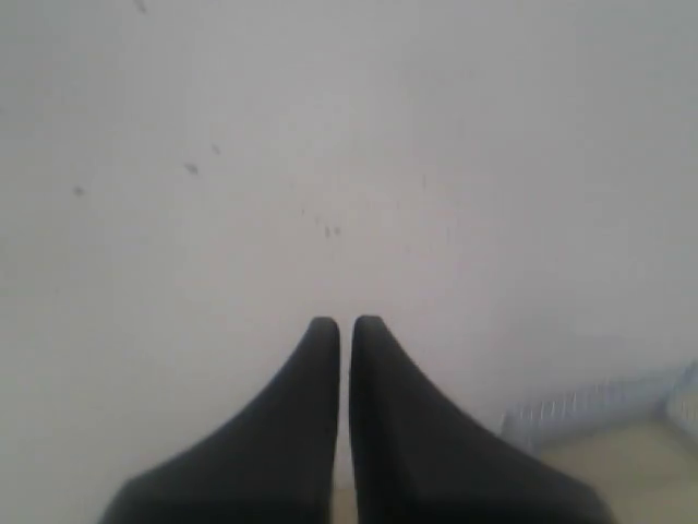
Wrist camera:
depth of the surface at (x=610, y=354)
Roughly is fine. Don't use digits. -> twenty-three inches
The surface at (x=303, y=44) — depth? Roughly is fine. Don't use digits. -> seventeen inches
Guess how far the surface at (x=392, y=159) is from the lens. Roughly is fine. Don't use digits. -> nineteen inches
